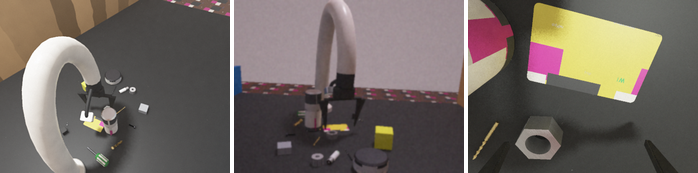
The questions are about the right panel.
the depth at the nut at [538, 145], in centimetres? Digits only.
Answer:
14.1
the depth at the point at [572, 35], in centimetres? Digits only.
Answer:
10.7
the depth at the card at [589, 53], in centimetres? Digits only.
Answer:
11.2
